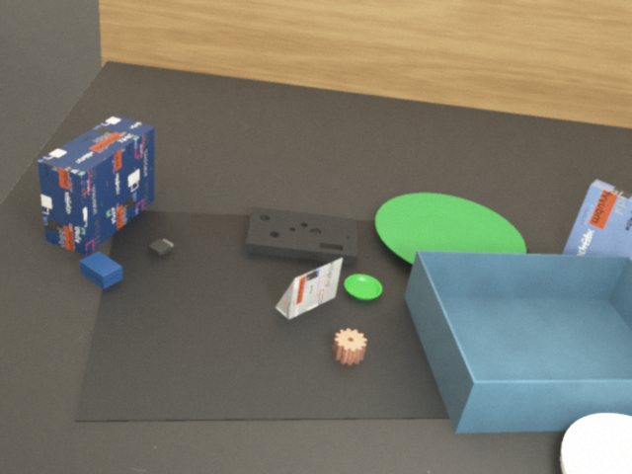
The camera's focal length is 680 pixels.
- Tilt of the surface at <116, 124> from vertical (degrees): 90
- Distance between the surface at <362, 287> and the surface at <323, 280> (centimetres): 8.2
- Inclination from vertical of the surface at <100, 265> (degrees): 90
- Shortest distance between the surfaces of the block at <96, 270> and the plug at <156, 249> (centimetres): 6.4
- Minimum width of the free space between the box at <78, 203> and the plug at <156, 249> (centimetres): 6.2
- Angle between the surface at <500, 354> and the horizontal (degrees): 0
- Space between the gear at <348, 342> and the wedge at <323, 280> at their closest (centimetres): 6.8
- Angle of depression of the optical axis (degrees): 34
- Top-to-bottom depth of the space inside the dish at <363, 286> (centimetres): 0.6
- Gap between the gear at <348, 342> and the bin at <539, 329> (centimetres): 7.9
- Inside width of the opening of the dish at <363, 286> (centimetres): 4.5
